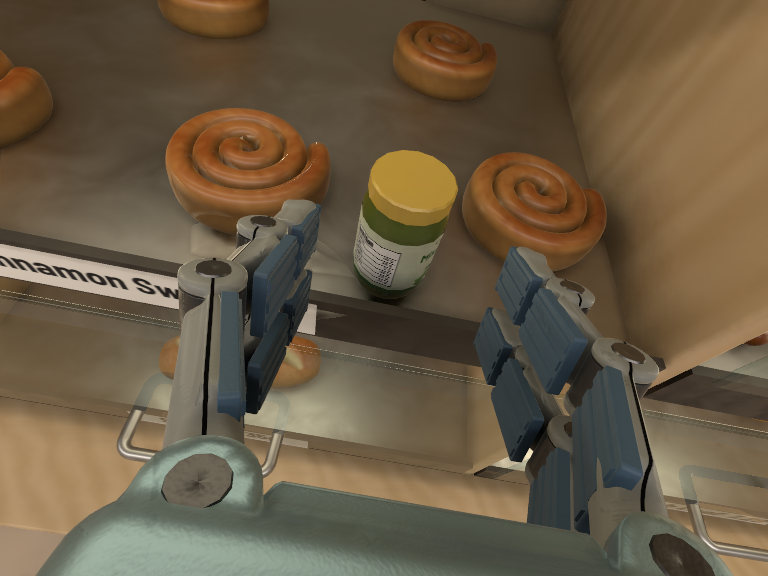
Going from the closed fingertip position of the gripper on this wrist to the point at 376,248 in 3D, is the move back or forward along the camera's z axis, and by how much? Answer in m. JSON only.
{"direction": "forward", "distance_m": 0.052}

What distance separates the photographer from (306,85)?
34.3 centimetres

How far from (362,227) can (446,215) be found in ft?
0.140

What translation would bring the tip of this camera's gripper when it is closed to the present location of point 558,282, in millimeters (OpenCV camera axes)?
(49, -6, -20)

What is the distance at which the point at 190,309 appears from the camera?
0.290 ft

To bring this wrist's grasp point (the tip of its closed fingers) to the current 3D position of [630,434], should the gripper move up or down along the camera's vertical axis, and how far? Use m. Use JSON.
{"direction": "down", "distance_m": 0.022}

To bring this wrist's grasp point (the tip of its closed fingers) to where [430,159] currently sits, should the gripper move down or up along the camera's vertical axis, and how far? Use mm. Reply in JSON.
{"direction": "up", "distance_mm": 67}

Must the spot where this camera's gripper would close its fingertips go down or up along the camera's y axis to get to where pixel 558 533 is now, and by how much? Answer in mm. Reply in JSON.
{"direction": "down", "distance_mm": 30}

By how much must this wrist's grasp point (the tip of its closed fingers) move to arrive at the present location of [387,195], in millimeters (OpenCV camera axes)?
(-6, -45, 28)

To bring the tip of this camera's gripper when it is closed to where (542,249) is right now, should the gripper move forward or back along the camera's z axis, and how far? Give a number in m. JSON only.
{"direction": "forward", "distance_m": 0.098}

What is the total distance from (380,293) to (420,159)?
0.077 metres

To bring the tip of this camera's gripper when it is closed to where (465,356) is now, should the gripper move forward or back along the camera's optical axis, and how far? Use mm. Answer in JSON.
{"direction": "forward", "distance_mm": 87}

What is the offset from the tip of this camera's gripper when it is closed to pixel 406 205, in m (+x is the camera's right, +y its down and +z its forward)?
(0.003, -0.040, 0.027)

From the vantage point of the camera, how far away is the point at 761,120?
0.629 feet

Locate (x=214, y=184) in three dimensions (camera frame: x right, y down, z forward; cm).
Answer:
(-9.4, -5.8, 22.3)

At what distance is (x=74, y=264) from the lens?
20.3 cm

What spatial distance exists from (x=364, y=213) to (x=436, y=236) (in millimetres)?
37

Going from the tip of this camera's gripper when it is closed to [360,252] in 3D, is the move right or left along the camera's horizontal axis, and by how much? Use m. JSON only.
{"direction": "left", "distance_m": 0.020}

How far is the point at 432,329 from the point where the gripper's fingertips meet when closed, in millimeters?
71

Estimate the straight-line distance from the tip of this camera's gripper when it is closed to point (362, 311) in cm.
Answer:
6.3
